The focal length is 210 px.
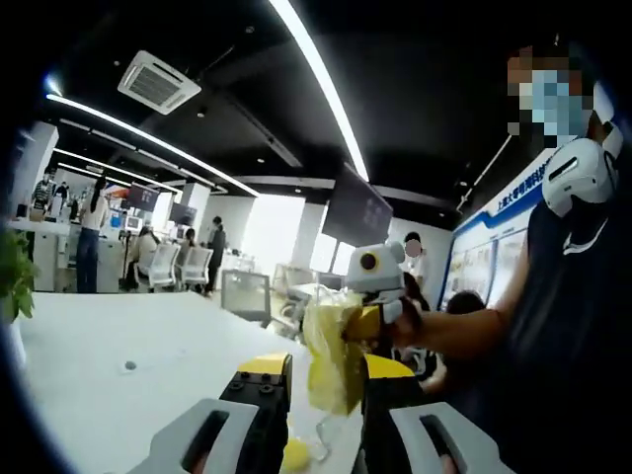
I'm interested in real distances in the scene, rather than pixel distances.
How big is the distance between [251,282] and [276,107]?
222.5 cm

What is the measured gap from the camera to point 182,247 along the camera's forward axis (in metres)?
2.539

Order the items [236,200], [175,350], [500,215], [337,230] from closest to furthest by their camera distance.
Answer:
[175,350]
[337,230]
[500,215]
[236,200]

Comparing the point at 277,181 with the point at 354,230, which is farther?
the point at 277,181

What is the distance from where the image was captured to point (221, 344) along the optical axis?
0.667 meters

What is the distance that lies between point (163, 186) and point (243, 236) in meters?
3.158

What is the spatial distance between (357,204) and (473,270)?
2462mm

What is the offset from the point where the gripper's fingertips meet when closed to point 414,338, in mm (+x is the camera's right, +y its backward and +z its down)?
(146, -180, 83)

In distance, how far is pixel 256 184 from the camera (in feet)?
16.355

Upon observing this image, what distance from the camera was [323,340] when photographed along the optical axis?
0.437 feet

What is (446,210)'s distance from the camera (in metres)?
3.560

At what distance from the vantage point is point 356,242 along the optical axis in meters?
1.067

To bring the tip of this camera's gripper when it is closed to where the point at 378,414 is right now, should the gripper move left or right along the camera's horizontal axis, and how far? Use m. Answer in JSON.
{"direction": "right", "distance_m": 0.021}

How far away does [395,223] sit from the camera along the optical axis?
451.7 cm

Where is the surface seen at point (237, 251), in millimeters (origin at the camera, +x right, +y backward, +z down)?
(-1996, -4378, -126)

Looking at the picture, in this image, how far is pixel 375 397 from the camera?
0.218 feet

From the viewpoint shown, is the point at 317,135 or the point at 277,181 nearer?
the point at 317,135

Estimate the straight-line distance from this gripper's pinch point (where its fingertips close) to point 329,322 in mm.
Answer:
15

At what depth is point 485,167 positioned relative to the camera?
6.899 ft

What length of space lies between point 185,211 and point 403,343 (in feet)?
12.266

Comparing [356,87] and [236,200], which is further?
[236,200]

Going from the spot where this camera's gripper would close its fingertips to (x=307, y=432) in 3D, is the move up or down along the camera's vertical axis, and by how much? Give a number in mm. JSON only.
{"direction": "down", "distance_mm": 362}

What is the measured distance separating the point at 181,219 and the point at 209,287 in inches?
50.86

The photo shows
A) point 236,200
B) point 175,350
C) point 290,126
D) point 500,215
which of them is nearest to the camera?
point 175,350

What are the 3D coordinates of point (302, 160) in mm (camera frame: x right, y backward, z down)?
(-466, -3708, -1858)

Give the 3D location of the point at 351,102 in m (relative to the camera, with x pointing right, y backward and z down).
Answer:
(0.268, -1.838, -1.714)

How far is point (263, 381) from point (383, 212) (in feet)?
4.078
